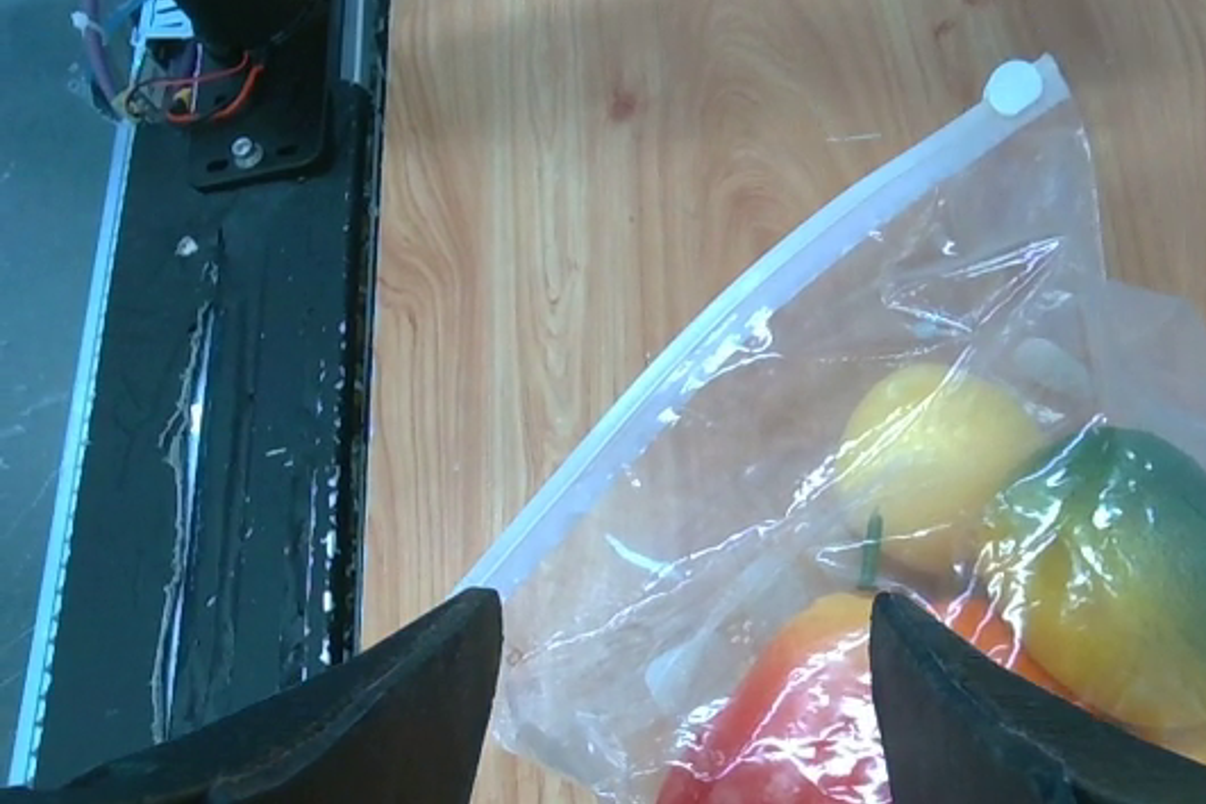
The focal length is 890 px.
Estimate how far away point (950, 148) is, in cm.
24.7
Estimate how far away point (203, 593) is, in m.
0.346
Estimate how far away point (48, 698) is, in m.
0.340
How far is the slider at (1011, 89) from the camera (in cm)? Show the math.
Physical span ≈ 1.8 cm
Edges: (992, 109), (1034, 67)
Apparent span = √((1034 − 992)² + (109 − 67)²) = 59 px
Distance = focal length × physical span / apparent span = 890 × 1.8 / 59 = 27.2 cm
